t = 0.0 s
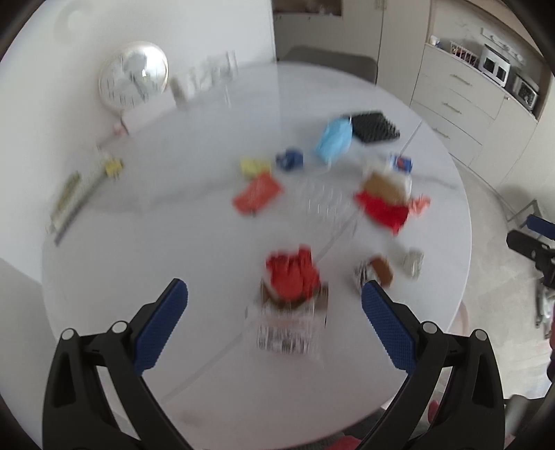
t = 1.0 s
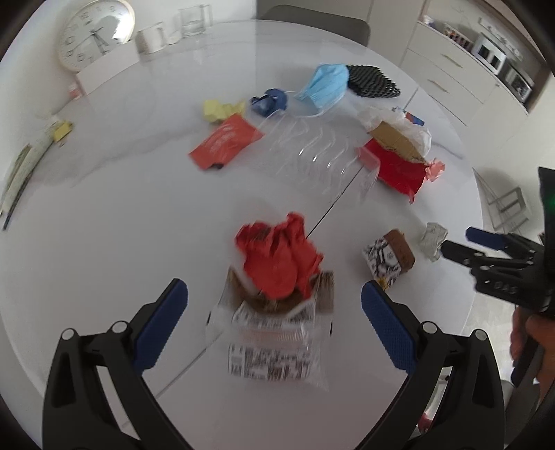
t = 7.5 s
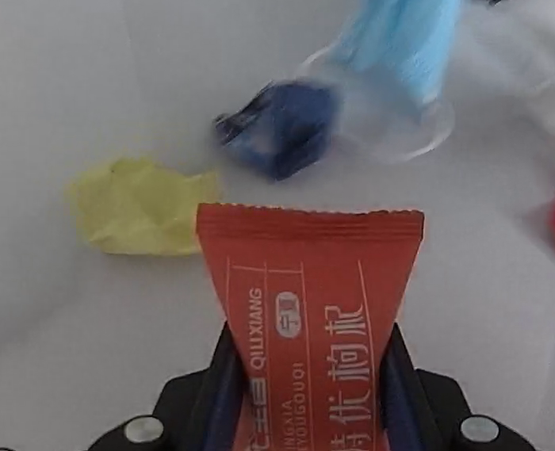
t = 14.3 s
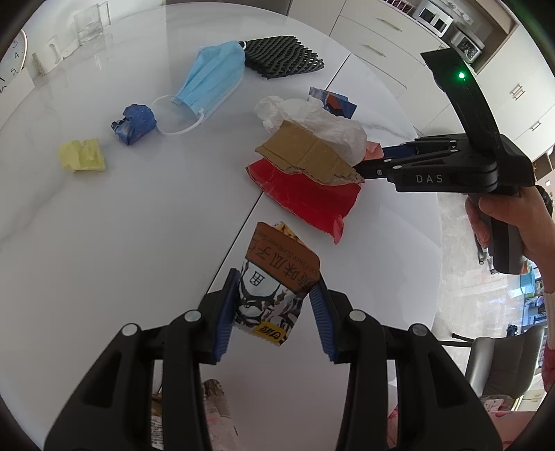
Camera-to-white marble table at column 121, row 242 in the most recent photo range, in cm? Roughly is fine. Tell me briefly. About 14 centimeters.
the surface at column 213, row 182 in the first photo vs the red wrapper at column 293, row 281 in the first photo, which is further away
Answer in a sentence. The surface at column 213, row 182 in the first photo, it's more distant.
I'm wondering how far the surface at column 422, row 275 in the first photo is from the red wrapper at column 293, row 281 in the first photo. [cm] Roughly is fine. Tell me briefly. Just about 20 centimeters.
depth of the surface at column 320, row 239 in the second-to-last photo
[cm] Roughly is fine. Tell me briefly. Roughly 11 centimeters from the viewpoint.
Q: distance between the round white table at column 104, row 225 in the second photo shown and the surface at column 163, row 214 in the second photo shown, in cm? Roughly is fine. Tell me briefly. Just about 8 centimeters.
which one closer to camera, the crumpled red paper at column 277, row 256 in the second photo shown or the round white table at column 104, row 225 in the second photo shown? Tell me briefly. Closer: the crumpled red paper
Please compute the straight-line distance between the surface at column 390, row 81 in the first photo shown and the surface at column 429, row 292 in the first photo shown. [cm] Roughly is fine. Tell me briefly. 202 centimeters or so.
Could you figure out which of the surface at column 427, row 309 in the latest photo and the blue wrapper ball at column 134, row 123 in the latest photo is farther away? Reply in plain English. The surface at column 427, row 309 in the latest photo, by depth.
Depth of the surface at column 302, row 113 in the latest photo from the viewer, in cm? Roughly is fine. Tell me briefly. Maybe 15 centimeters.
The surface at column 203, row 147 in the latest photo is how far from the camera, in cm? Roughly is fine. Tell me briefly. Looks like 19 centimeters.
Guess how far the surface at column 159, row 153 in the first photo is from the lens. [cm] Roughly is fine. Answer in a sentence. The camera is 46 centimeters from the surface at column 159, row 153 in the first photo.
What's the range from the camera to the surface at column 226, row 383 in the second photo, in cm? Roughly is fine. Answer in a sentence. It's about 14 centimeters away.
